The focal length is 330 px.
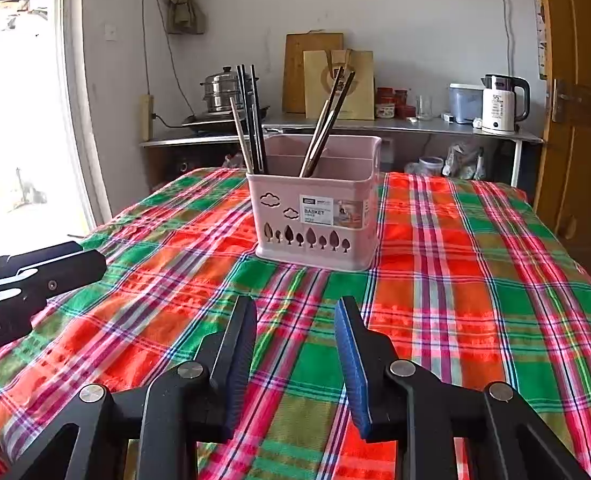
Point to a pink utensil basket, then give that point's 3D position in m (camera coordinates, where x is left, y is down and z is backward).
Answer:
[317,223], at (-0.025, -0.018, -0.373)

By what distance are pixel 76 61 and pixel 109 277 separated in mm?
1285

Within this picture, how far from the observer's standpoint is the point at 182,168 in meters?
1.622

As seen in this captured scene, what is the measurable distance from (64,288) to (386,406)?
15.4cm

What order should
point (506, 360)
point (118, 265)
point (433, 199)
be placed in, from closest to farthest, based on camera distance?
1. point (506, 360)
2. point (118, 265)
3. point (433, 199)

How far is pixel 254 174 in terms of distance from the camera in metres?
0.390

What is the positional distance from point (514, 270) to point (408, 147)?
1.371 meters

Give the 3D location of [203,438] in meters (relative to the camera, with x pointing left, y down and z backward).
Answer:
(0.022, 0.048, -0.066)

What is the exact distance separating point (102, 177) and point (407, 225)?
1.375m

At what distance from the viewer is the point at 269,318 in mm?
315

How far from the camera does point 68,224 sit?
7.091 feet

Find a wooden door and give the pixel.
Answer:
[585,79]

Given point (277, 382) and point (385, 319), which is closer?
point (277, 382)

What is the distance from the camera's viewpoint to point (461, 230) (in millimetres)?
446

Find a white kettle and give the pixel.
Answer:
[503, 104]

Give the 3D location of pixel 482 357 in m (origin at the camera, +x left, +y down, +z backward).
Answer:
(-0.160, 0.104, -0.240)

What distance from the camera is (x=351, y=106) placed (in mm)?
1372

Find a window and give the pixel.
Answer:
(0, 52)

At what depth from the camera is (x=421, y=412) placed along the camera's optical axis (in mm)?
62

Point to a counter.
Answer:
(349, 130)

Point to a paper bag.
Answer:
[338, 84]

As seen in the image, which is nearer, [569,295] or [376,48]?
[569,295]

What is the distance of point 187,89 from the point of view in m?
1.747
